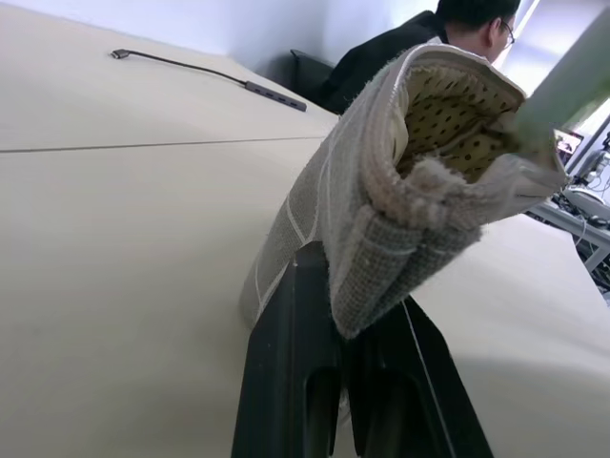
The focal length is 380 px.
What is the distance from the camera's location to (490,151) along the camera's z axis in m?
0.094

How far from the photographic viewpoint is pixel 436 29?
3.265ft

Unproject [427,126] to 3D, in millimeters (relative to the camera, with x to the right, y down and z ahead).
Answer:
(34, -28, 100)

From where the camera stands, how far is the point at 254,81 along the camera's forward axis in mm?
766

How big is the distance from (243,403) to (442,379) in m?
0.031

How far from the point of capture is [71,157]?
24.3 centimetres

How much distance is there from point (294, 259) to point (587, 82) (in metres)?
0.069

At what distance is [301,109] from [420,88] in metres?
0.632

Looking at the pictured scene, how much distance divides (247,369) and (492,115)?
0.084 m

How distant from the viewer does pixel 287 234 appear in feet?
0.417

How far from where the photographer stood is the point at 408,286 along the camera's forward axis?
2.30 inches

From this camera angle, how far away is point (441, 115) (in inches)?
3.83

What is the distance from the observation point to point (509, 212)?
0.206 feet

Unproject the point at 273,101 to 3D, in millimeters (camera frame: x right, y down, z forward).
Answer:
(-47, -229, 662)

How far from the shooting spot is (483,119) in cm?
9.5

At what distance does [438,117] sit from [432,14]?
1.108 m

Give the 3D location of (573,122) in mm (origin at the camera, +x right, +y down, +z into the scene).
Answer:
(57, -23, 76)
